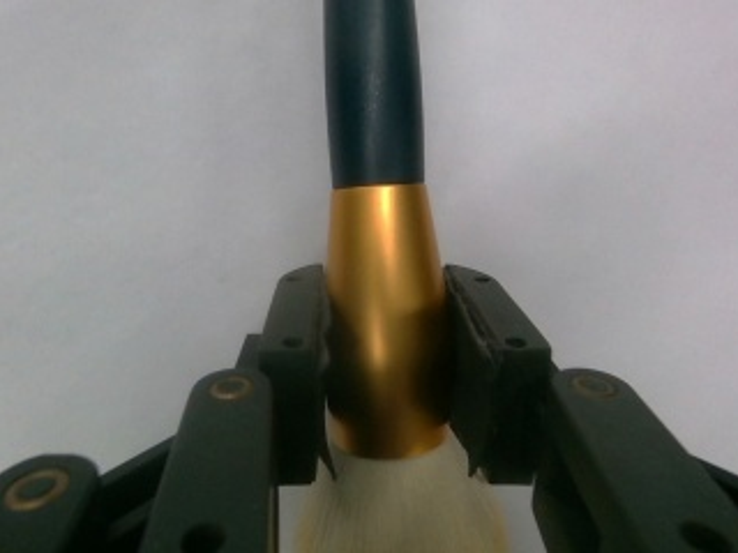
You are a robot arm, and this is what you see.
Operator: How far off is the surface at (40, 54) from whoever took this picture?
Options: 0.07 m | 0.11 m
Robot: 0.11 m
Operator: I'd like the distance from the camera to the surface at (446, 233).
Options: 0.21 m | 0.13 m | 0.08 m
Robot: 0.13 m
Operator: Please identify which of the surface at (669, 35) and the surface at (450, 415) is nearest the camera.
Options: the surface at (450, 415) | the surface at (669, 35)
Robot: the surface at (450, 415)
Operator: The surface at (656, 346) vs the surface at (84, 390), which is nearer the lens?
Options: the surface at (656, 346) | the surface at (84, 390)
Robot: the surface at (84, 390)
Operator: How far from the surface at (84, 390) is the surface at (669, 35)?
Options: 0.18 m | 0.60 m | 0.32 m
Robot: 0.18 m
